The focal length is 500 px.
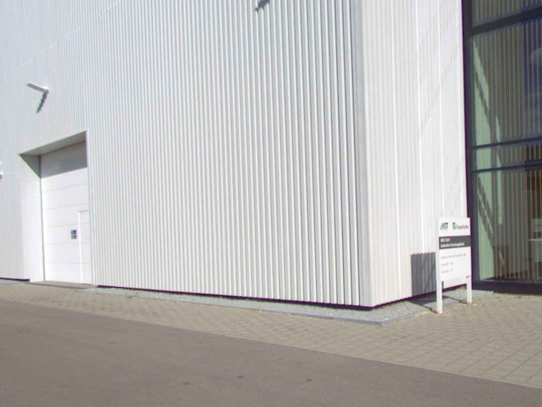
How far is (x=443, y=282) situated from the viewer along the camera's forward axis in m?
9.34

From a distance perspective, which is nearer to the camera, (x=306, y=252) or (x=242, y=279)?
(x=306, y=252)

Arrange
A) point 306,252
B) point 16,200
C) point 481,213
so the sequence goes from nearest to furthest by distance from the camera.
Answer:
1. point 306,252
2. point 481,213
3. point 16,200

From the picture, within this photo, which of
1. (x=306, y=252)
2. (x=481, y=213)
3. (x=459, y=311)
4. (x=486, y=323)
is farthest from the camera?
(x=481, y=213)

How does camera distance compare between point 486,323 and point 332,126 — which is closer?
point 486,323

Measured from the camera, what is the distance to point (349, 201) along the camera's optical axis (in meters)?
7.97

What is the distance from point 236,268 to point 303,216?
202 cm

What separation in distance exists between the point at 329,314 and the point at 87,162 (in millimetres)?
10741

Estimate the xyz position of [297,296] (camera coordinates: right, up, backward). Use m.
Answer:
(0.48, -1.60, -8.69)

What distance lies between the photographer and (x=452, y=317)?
7.29m

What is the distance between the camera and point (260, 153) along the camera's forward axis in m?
9.41

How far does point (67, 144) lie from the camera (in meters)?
16.6

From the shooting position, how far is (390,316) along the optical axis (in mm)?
7315

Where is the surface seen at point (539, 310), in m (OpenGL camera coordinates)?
(4.27, -1.64, -7.54)

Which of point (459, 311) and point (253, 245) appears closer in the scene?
point (459, 311)

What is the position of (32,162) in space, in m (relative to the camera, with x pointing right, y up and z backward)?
(-8.38, 1.36, -18.21)

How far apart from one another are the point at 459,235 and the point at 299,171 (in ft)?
9.58

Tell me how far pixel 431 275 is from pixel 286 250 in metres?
2.77

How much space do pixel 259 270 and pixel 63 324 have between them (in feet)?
11.5

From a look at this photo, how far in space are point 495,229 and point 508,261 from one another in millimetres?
2502

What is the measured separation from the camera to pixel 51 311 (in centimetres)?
1043

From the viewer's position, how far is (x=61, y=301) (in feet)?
39.4

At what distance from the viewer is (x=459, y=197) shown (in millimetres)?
10098
